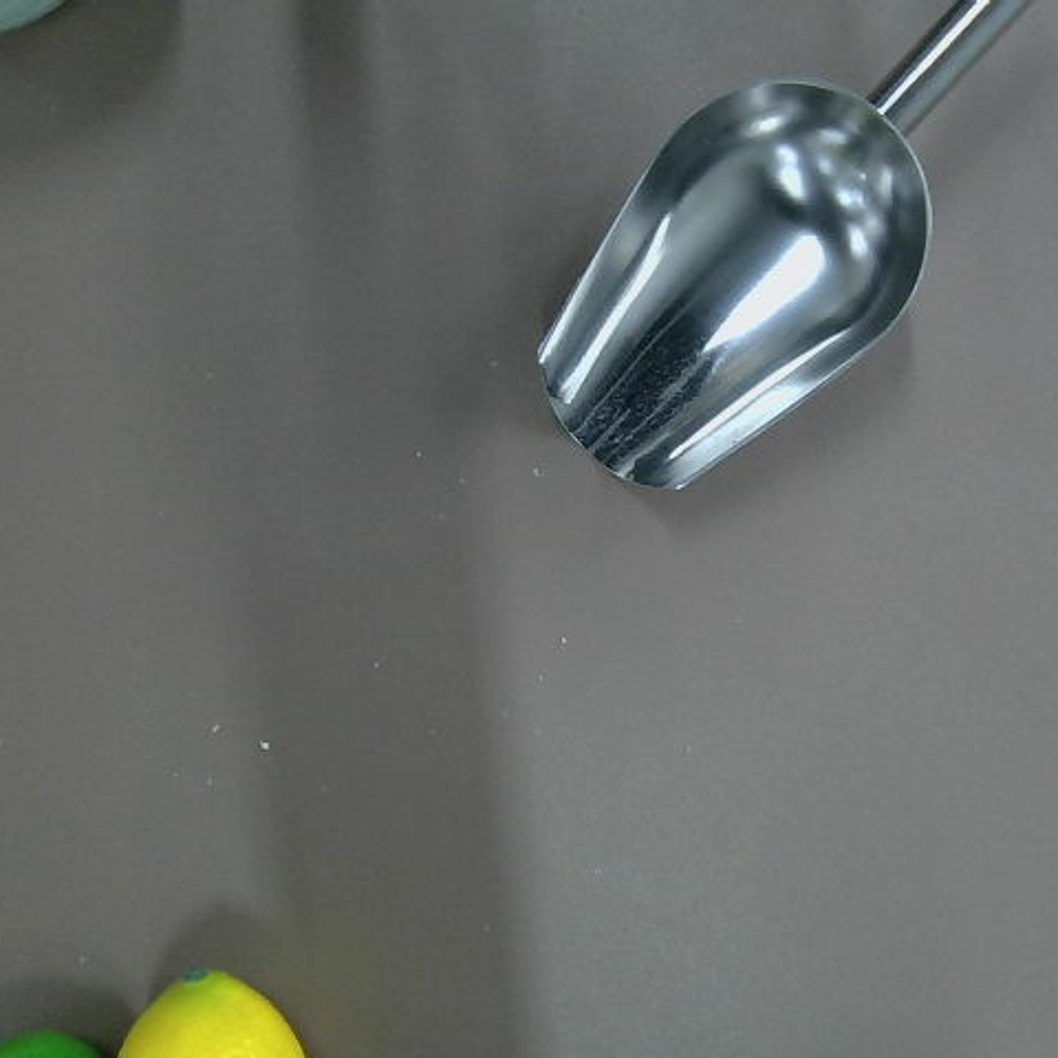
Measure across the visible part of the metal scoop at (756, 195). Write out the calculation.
Actual span ≈ 9.6 cm
Edge pixels: (670, 138), (908, 297)
Apparent span = √((908 - 670)² + (297 - 138)²) = 286 px
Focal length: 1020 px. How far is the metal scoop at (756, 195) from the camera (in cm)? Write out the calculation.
Distance = focal length · actual span / apparent span = 1020 · 9.6 / 286 = 34.2 cm
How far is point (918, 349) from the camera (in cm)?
37.4
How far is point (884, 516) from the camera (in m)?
0.38
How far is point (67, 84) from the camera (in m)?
0.38
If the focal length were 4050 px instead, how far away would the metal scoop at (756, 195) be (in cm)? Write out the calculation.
Distance = focal length · actual span / apparent span = 4050 · 9.6 / 286 = 135.9 cm
